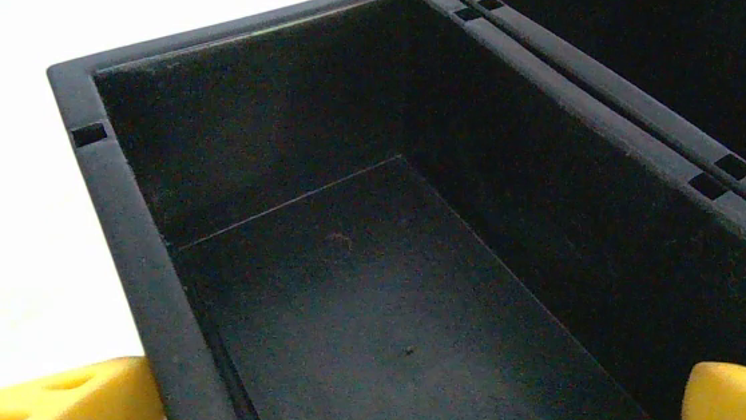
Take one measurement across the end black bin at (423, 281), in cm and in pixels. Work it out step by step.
True size ≈ 12.6 cm
Edge pixels: (142, 337), (724, 188)
Apparent size = √((724 − 142)² + (337 − 188)²) = 601 px
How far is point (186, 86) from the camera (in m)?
0.154
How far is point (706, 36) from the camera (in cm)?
22.4
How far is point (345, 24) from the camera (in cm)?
17.4
